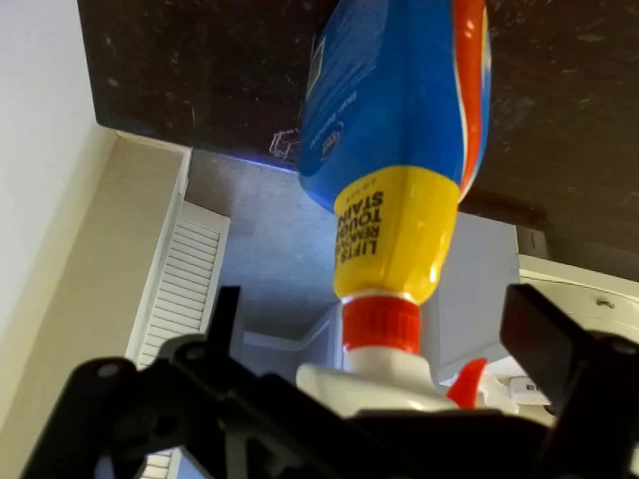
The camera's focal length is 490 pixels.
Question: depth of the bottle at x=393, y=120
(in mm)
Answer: It's 238 mm away.

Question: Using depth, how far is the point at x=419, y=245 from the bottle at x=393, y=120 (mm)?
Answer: Estimated: 62 mm.

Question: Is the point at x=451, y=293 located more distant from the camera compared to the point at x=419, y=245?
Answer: yes

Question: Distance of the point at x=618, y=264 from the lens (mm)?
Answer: Maybe 1320 mm.

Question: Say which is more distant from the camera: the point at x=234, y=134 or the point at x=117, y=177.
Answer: The point at x=117, y=177 lies farther out.

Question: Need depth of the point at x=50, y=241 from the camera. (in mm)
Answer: Depth: 1115 mm.

